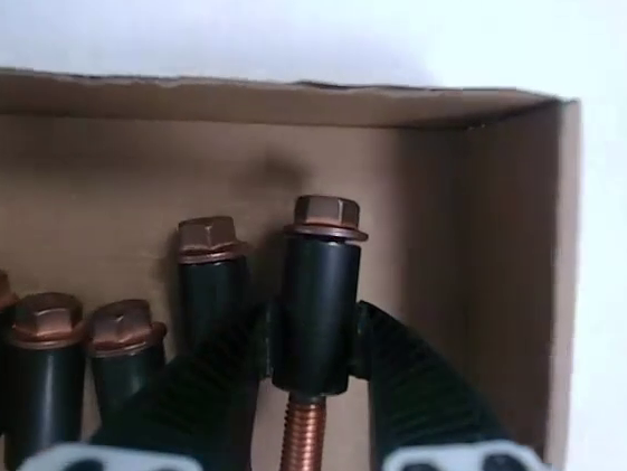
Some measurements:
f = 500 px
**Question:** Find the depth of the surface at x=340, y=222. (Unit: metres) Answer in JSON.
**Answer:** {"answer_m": 0.12}

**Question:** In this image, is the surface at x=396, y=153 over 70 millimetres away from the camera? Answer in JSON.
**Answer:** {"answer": true}

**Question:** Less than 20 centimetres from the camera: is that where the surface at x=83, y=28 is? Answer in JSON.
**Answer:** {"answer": true}

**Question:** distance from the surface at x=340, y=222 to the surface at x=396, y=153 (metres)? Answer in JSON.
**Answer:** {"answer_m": 0.04}

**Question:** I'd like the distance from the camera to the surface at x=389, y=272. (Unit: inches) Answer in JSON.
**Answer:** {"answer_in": 6}

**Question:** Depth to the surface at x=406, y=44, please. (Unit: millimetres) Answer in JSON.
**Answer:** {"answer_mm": 148}

